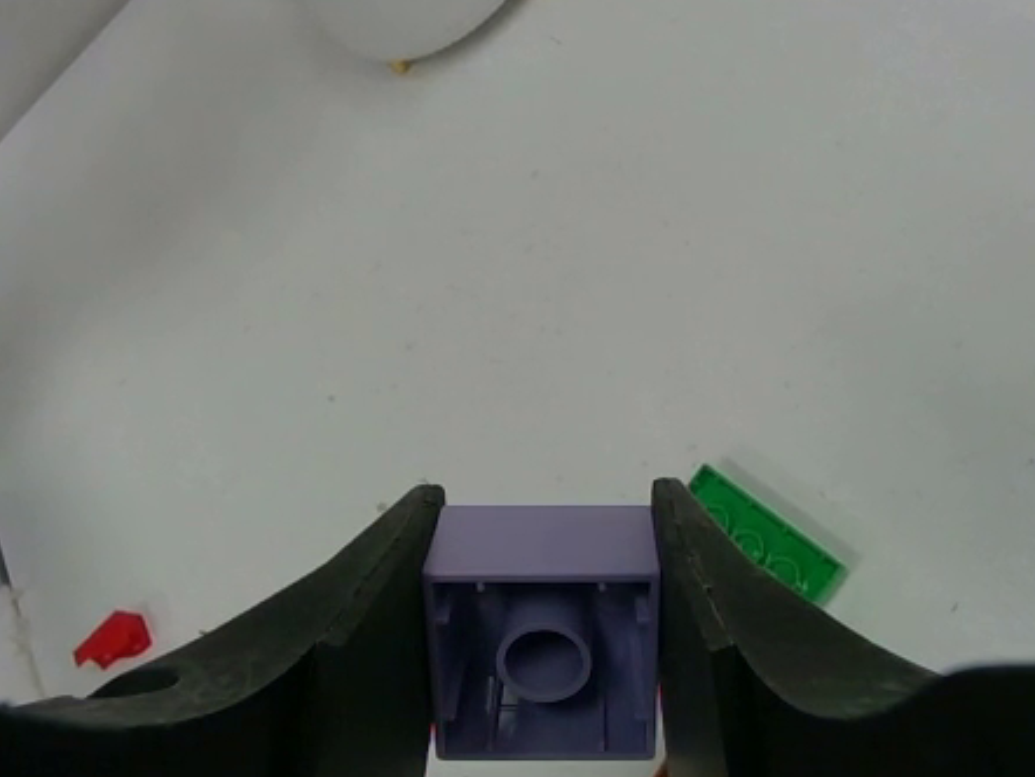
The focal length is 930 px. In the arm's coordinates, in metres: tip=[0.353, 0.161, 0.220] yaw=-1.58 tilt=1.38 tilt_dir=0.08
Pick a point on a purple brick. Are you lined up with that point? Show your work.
Purple brick: at (539, 593)
Going straight down, the gripper lands at: (809, 689)
Offset right in the image: about 0.006 m (measured parallel to the ground, though from here the point appears left of the landing spot)
Offset up in the image: about -0.019 m (measured parallel to the ground, though from here the point appears above the landing spot)
Image right, in the arm's axes = (cos(yaw), sin(yaw)) = (cos(-1.58), sin(-1.58)) = (-0.009, -1.000)
Image up, in the arm's axes = (-sin(yaw), cos(yaw)) = (1.000, -0.009)
Move = offset right * image right + offset up * image up = 0.006 * (-0.009, -1.000) + (-0.019) * (1.000, -0.009) = (-0.019, -0.006) m
Goal = tip + move = (0.353, 0.161) + (-0.019, -0.006) = (0.334, 0.155) m
Length of the move = sqrt((-0.019)^2 + (-0.006)^2) = 0.01992 m
Lined up (within 0.02 m)? 0.01992 < 0.02, so yes
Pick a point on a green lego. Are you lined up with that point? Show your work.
Green lego: at (752, 527)
Going straight down, the gripper lands at: (809, 689)
Offset right in the image: about -0.012 m
Offset up in the image: about 0.055 m
Image right, in the arm's axes = (cos(yaw), sin(yaw)) = (cos(-1.58), sin(-1.58)) = (-0.009, -1.000)
Image up, in the arm's axes = (-sin(yaw), cos(yaw)) = (1.000, -0.009)
Move = offset right * image right + offset up * image up = -0.012 * (-0.009, -1.000) + 0.055 * (1.000, -0.009) = (0.055, 0.012) m
Goal = tip + move = (0.353, 0.161) + (0.055, 0.012) = (0.408, 0.173) m
Length of the move = sqrt(0.055^2 + 0.012^2) = 0.056 m
Lined up (within 0.02 m)? 0.056 >= 0.02, so no
